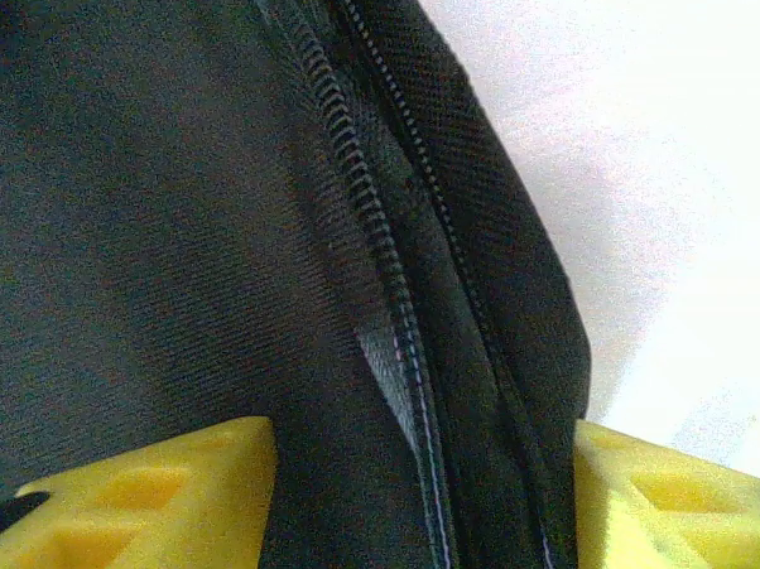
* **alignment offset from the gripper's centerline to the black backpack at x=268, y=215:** left 38 millimeters, up 25 millimeters
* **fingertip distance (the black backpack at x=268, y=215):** 73 millimeters
